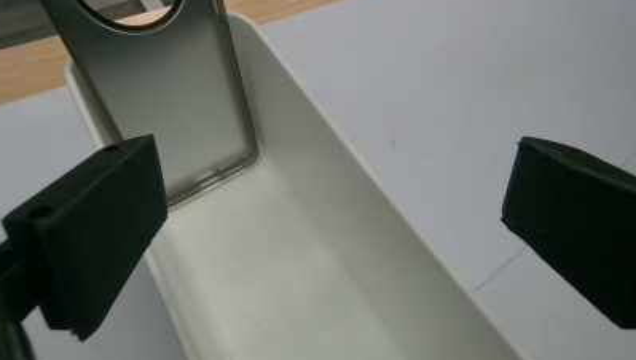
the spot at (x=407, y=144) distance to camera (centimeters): 28.2
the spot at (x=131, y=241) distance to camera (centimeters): 7.5
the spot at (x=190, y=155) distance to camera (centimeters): 22.3
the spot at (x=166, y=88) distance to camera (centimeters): 19.2
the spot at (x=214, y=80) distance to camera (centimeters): 20.7
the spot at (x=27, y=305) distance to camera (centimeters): 5.6
